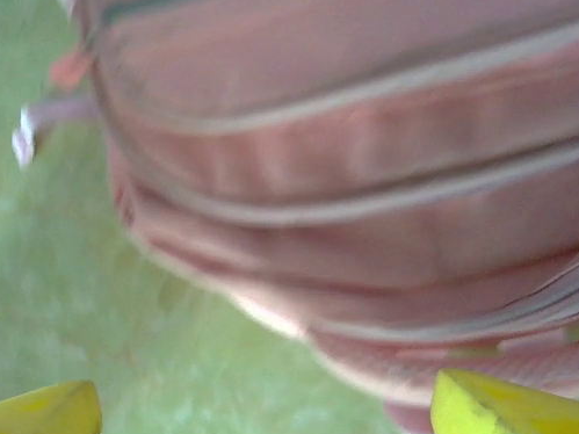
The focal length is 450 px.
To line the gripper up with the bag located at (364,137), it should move 34 mm right and 35 mm up.
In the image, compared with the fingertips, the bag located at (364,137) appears higher.
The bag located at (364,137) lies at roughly 148 mm from the camera.
